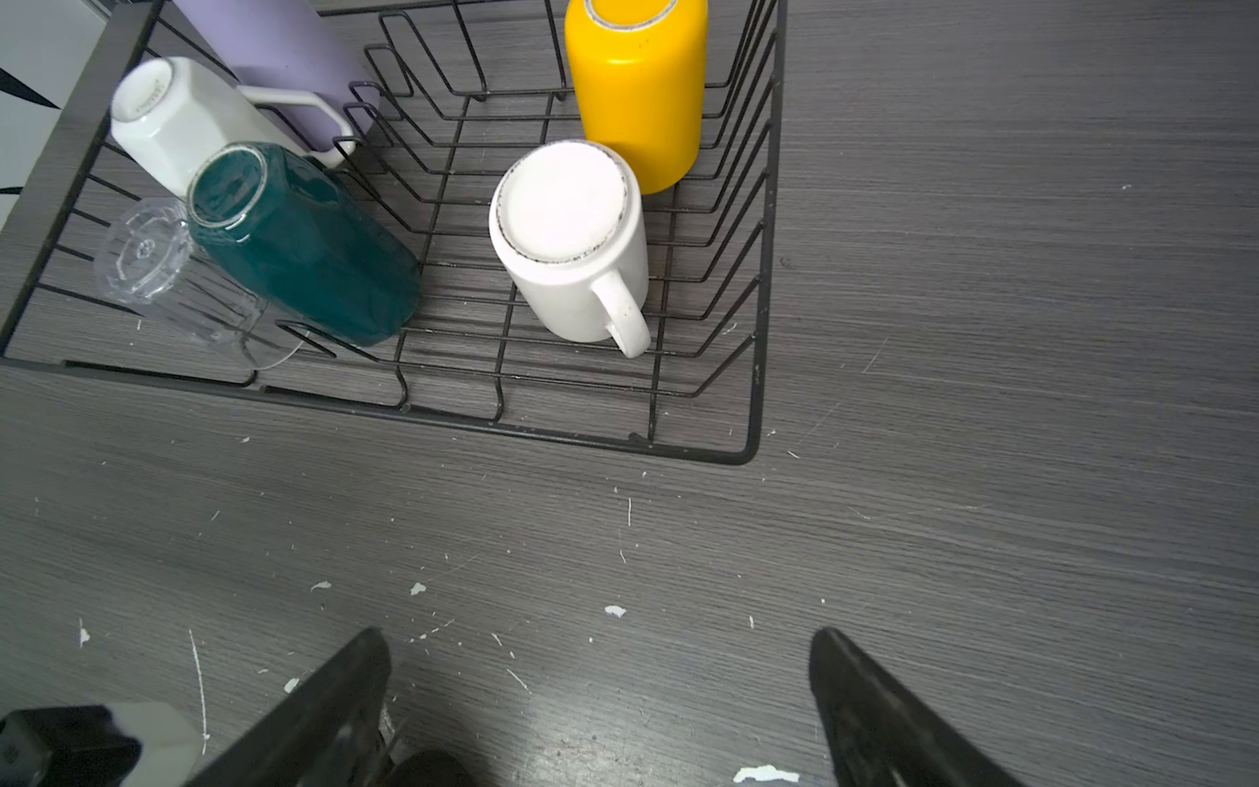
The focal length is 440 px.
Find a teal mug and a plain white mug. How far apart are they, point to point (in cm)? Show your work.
Teal mug: pixel (290, 236), depth ≈ 22.9 cm
Plain white mug: pixel (566, 206), depth ≈ 22.6 cm
Difference across the image ≈ 14.4 cm
Depth difference = 22.9 - 22.6 = 0.3 cm
Total distance = sqrt(difference across the image^2 + depth difference^2) = sqrt(14.4^2 + 0.3^2) = 14.4 cm
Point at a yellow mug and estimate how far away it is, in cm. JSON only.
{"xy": [636, 42], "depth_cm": 22.7}
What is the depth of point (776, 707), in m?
0.247
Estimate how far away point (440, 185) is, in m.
0.368
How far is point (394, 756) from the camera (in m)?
0.080
